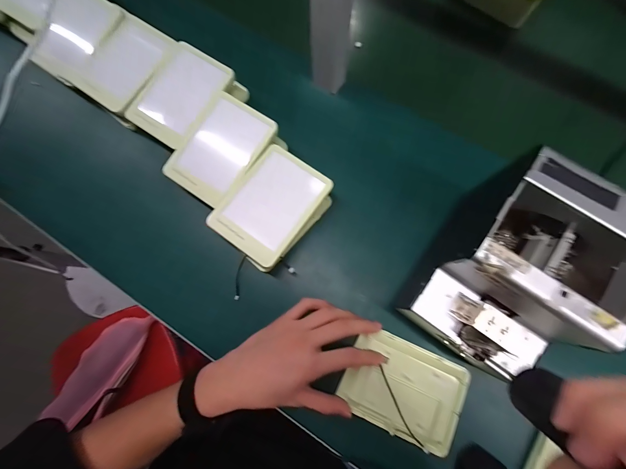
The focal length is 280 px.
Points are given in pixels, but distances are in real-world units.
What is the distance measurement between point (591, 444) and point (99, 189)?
0.910 m

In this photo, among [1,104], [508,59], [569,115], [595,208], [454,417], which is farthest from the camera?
[508,59]

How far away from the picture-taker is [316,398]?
12.00 inches

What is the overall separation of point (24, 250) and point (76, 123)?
1.542 ft

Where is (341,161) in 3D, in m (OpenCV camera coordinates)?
(0.048, -0.120, 0.453)

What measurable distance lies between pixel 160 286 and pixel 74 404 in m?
0.386

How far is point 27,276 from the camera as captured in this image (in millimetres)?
664

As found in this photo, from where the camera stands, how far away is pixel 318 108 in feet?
1.409

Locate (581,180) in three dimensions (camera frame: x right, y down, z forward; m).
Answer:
(0.224, -0.045, 0.229)

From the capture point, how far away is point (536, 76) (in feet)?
1.583

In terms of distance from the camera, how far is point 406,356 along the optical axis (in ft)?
1.079

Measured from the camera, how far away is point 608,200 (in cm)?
22.4

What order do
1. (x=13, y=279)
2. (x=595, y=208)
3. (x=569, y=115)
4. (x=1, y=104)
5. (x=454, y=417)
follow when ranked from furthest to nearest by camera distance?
1. (x=13, y=279)
2. (x=569, y=115)
3. (x=1, y=104)
4. (x=454, y=417)
5. (x=595, y=208)

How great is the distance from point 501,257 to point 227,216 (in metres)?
0.278

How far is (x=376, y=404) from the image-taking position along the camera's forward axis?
31.2cm

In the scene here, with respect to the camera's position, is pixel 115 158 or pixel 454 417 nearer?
pixel 454 417

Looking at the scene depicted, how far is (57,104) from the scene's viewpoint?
47.2 centimetres

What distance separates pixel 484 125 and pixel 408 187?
20.5cm

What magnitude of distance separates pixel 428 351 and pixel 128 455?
1.151 feet

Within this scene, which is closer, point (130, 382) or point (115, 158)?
point (130, 382)

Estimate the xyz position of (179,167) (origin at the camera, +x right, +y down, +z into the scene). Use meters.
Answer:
(-0.172, -0.087, 0.355)

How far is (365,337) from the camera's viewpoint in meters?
0.331
